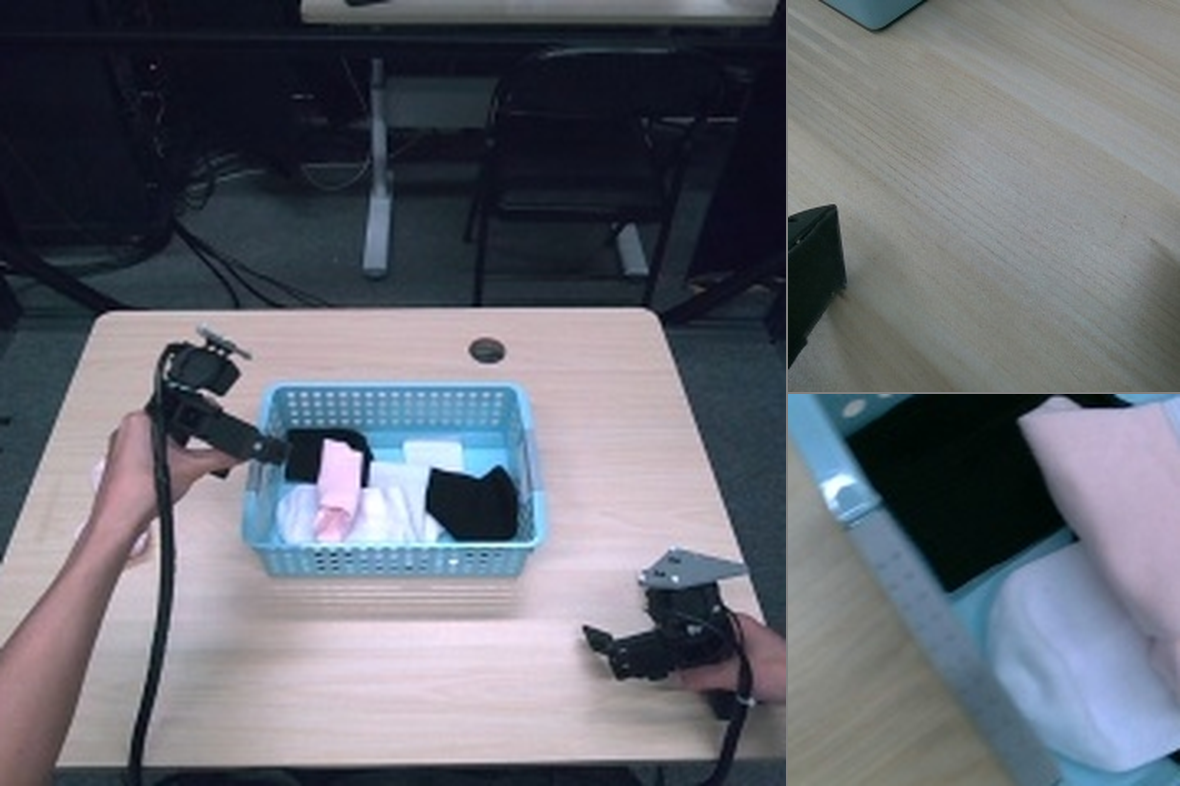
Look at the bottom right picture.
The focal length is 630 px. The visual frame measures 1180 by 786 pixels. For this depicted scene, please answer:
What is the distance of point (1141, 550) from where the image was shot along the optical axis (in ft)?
0.66

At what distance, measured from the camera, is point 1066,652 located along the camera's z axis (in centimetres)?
22.5

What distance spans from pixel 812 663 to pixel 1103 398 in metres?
0.15

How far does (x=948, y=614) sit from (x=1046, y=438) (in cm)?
8.3

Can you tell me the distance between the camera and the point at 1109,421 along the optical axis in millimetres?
207

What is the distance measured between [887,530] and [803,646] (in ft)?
0.30

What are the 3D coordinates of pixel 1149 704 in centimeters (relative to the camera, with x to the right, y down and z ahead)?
(5.9, 4.1, 22.2)

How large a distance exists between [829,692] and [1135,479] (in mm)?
130

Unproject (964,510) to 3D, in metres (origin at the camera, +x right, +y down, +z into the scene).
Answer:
(-0.007, -0.030, 0.235)

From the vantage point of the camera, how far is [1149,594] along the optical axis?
200 millimetres

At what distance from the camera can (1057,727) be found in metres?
0.22

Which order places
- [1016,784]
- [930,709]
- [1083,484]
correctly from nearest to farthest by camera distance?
[1016,784], [1083,484], [930,709]

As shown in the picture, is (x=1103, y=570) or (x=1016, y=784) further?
(x=1103, y=570)

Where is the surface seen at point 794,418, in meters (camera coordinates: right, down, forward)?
(-0.048, -0.044, 0.160)

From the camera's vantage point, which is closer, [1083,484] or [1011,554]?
[1083,484]

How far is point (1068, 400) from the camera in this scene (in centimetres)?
22.5

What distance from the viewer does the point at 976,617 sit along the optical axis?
9.17 inches

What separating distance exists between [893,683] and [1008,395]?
0.392 feet

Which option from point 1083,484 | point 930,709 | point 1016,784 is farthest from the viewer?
point 930,709

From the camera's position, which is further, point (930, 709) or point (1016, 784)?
point (930, 709)

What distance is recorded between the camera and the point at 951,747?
0.741ft

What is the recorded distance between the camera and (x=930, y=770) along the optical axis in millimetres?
223
